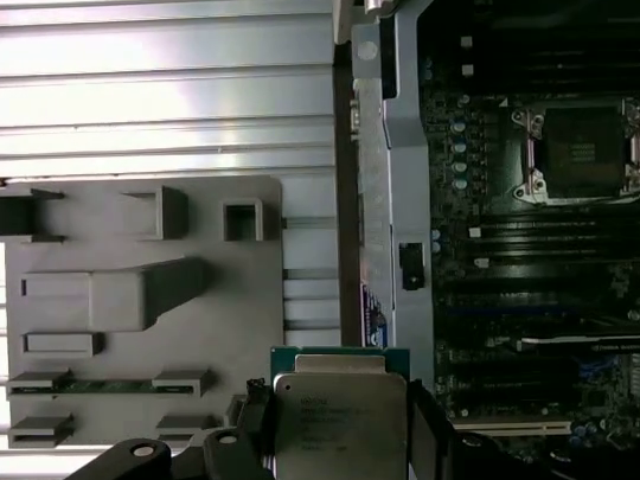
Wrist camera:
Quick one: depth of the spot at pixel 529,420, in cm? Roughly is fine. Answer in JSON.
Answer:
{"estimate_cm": 34}
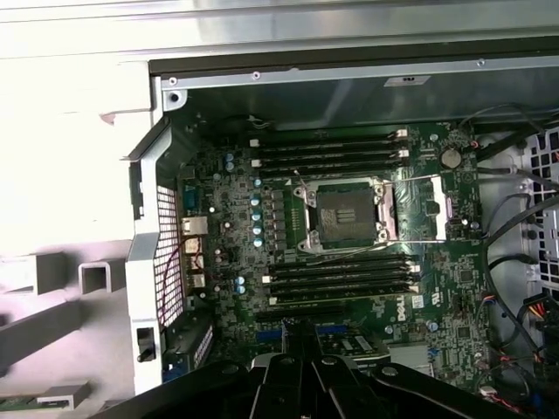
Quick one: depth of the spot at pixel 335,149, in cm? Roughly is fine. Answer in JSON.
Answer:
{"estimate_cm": 36}
